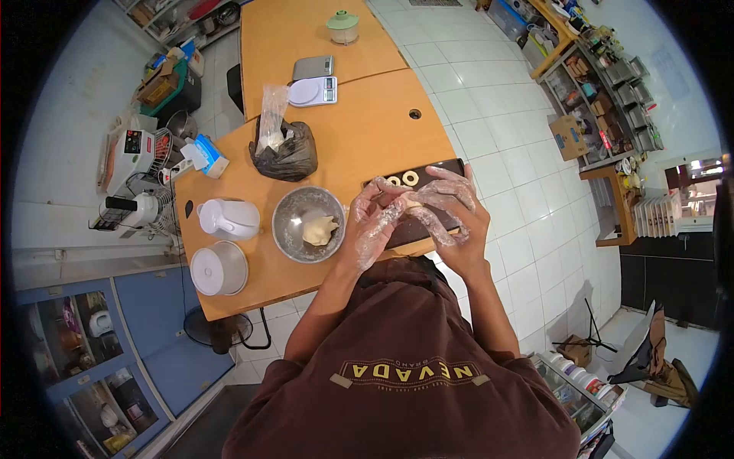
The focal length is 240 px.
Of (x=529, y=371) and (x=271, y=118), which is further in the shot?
(x=271, y=118)

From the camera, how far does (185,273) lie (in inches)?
41.57

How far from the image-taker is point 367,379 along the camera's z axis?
21.9 centimetres

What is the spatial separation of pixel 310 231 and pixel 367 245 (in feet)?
1.580

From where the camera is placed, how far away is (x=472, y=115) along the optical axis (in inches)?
58.69

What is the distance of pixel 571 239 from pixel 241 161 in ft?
7.483

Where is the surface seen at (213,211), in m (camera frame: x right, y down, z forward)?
(-0.474, -0.080, 0.586)

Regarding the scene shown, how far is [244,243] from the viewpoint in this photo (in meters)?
0.799

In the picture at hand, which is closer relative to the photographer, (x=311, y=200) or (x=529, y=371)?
(x=529, y=371)

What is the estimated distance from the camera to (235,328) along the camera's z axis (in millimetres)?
1311

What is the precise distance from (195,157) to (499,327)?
3.522ft

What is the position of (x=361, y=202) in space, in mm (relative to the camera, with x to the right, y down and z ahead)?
(-14, -48, 316)

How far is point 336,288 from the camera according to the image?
35.0 cm

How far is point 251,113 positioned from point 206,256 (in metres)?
0.600

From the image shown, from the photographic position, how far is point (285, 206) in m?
0.732

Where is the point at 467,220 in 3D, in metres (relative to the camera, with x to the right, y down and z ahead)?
(0.110, -0.021, 0.256)

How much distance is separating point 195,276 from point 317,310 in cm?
61.4

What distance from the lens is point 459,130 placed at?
1.486 meters

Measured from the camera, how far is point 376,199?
0.335 meters

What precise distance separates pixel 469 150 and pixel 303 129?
4.074 feet
